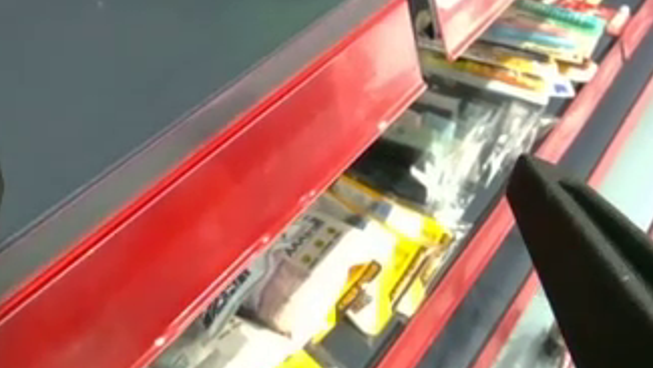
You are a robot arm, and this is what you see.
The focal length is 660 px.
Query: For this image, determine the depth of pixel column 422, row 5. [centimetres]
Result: Approx. 27.0 centimetres.
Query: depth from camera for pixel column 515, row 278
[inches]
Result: Approx. 47.0 inches.
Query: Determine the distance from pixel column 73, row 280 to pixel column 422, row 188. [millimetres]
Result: Approx. 605 millimetres.
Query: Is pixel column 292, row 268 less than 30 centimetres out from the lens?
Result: Nope.
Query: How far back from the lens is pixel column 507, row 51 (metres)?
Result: Approx. 0.976 metres.
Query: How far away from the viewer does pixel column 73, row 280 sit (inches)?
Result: Approx. 5.9 inches.
